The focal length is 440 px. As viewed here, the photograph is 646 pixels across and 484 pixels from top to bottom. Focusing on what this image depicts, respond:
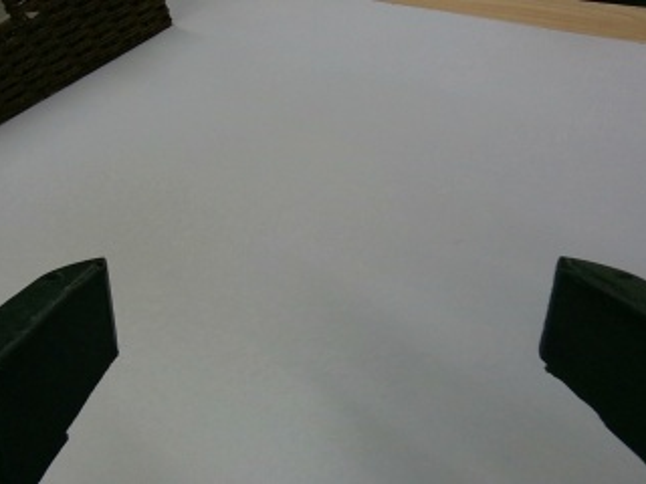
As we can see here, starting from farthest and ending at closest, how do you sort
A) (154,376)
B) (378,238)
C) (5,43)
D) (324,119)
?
1. (5,43)
2. (324,119)
3. (378,238)
4. (154,376)

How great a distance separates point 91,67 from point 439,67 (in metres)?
0.33

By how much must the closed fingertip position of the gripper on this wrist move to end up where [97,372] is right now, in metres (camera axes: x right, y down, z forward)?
(-0.044, 0.019, -0.030)

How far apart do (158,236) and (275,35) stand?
9.98 inches

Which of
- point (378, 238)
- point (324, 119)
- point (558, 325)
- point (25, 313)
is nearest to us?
point (25, 313)

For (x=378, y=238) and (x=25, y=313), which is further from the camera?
(x=378, y=238)

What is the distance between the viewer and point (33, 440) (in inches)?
2.49

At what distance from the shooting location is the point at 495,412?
0.579 ft

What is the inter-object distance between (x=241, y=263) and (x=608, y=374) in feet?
0.61

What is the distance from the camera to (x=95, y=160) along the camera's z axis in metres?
0.32

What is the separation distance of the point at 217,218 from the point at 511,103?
0.681 feet

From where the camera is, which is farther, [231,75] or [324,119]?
[231,75]

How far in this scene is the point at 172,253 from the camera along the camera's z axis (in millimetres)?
251

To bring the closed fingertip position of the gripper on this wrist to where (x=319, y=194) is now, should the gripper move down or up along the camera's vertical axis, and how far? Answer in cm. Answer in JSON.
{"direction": "up", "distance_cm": 3.5}

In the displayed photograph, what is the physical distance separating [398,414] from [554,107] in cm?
22.4

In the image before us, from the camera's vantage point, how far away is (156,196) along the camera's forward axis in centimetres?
28.6

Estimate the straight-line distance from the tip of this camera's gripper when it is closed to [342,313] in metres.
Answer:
0.10

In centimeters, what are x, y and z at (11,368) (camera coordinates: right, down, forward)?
(-4.4, 1.8, 5.8)

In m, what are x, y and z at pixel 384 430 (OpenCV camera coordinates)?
(0.024, 0.075, 0.177)

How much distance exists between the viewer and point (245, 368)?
20.0 cm

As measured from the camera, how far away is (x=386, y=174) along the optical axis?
10.68 inches

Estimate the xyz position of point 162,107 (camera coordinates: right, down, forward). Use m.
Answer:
(-0.135, -0.113, 0.359)

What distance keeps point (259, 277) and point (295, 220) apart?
0.141ft

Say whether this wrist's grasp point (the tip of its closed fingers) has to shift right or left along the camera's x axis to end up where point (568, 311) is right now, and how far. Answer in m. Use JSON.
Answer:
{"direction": "right", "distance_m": 0.047}

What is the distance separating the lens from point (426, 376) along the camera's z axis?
0.19 metres

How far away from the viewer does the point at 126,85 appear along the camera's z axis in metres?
0.39

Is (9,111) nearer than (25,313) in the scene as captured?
No
